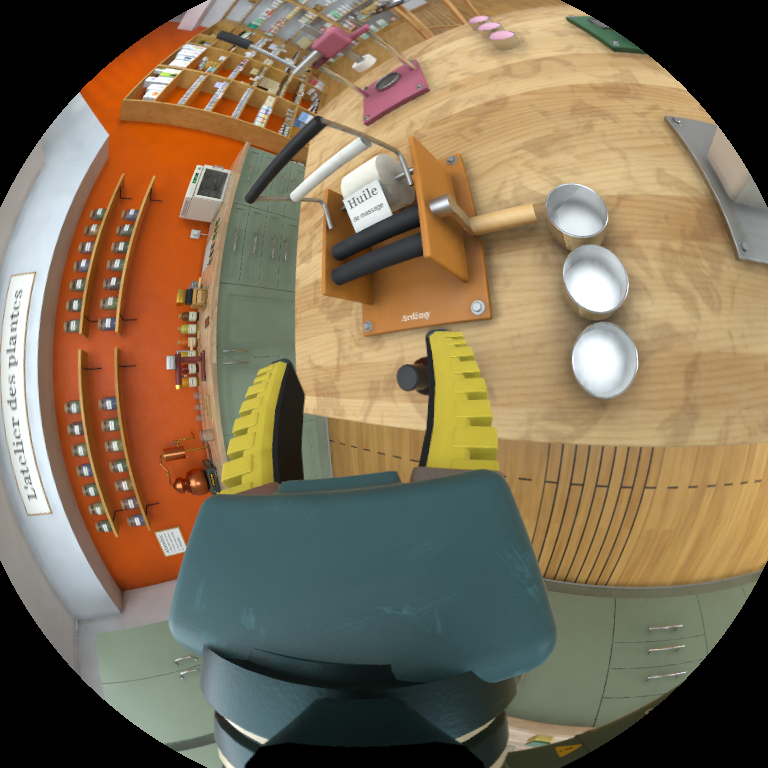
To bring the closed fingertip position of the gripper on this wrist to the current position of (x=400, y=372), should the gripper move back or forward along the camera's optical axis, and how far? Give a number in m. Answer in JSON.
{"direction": "forward", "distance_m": 0.085}

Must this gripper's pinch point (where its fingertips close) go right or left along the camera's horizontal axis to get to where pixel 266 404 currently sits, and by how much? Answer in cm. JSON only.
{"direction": "left", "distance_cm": 3.7}

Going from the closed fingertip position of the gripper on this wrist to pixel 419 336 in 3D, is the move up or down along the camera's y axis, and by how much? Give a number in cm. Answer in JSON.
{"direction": "up", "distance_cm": 5.6}

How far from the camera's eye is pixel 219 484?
143.7cm

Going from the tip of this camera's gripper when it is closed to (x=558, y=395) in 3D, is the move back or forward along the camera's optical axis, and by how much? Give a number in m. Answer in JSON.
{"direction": "forward", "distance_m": 0.087}

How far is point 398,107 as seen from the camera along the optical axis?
0.988 ft

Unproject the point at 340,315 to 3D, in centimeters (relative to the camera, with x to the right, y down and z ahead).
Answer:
(-7.7, -12.2, 43.7)

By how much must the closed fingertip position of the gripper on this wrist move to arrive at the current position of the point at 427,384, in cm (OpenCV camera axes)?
(5.3, 0.8, 9.0)

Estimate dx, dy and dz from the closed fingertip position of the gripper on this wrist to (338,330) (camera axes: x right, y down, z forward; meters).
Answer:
(-0.068, -0.088, 0.304)

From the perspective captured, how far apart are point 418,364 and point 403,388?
27 millimetres

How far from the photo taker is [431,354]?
0.375 feet

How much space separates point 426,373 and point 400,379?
24 mm

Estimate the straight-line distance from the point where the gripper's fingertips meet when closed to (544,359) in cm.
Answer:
20.8

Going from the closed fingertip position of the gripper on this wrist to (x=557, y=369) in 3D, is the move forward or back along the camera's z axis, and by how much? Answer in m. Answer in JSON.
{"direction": "forward", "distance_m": 0.086}

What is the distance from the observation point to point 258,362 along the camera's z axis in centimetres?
149.1

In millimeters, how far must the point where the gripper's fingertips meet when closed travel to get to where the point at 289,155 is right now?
201

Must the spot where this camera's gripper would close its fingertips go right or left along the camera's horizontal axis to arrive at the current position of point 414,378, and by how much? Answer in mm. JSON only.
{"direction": "right", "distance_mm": 39}

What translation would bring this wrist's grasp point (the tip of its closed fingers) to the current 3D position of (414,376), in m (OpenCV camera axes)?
(0.039, 0.002, 0.076)

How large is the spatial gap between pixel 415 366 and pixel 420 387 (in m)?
0.019

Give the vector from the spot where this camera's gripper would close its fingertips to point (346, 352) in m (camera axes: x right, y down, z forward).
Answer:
(-0.052, -0.046, 0.293)
